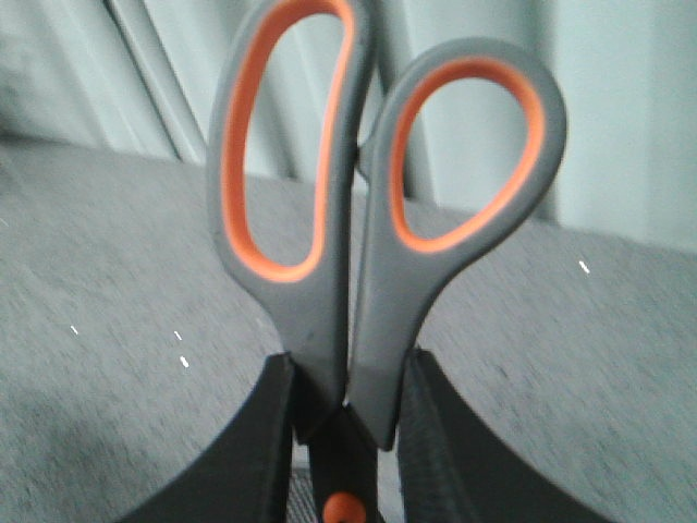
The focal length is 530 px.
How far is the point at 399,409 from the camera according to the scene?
107 mm

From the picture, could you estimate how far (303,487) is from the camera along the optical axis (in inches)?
4.80

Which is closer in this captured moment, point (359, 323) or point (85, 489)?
point (359, 323)

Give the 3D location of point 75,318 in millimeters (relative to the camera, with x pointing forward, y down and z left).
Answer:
(503, 64, 259)

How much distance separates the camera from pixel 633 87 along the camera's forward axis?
375mm

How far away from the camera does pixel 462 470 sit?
71 mm

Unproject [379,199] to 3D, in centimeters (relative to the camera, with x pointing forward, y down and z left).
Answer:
(10.7, -1.0, -0.5)

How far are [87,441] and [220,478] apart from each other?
0.373 meters

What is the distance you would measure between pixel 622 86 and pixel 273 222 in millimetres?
351

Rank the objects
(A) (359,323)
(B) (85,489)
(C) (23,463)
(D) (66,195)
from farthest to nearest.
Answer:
(D) (66,195) → (C) (23,463) → (B) (85,489) → (A) (359,323)

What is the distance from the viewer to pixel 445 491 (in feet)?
0.222

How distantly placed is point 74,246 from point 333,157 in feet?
1.945

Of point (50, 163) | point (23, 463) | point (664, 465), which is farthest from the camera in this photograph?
point (50, 163)

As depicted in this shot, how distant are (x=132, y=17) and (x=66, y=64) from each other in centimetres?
18.1

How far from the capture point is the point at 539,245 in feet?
1.544

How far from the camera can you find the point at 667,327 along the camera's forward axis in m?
0.377

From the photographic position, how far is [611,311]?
0.397m

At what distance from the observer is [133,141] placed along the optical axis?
75.3 centimetres

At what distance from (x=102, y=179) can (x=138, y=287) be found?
0.944 feet

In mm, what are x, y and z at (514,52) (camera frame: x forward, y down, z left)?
(99, -36, -30)

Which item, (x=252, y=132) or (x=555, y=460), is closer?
(x=555, y=460)

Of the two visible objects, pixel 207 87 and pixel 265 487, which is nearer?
pixel 265 487

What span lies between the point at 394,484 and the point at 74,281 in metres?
0.402
